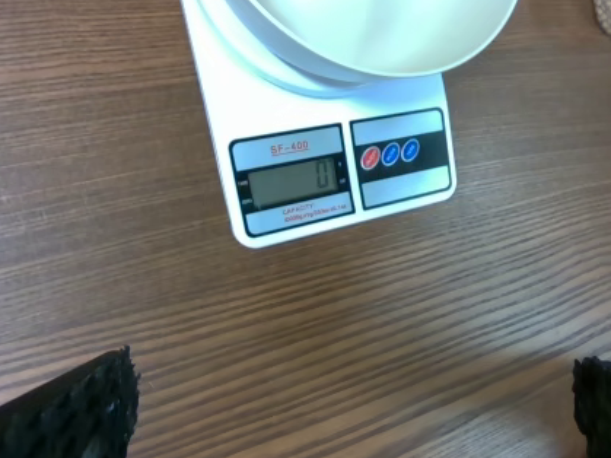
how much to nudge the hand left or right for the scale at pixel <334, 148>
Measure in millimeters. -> left by 19 mm
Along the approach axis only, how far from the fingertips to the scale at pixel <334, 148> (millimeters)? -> 201 mm
